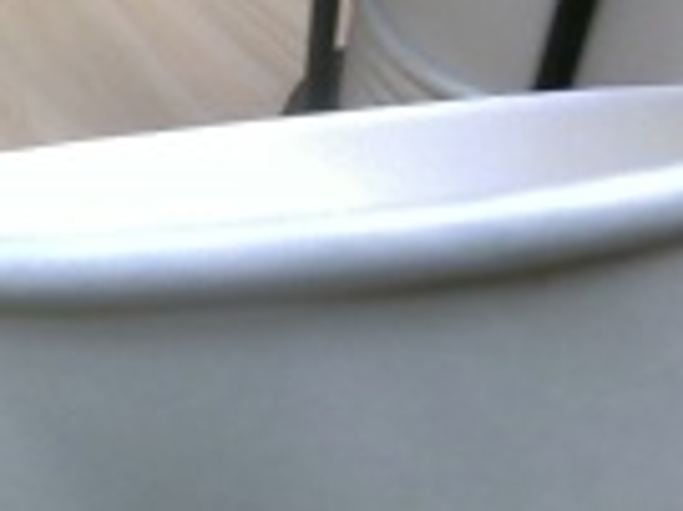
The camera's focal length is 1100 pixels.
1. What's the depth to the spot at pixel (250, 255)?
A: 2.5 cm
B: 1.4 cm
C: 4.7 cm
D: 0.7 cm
C
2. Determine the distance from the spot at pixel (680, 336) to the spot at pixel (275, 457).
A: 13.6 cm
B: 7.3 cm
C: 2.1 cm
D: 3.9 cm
C
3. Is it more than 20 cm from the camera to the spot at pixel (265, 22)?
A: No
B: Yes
B
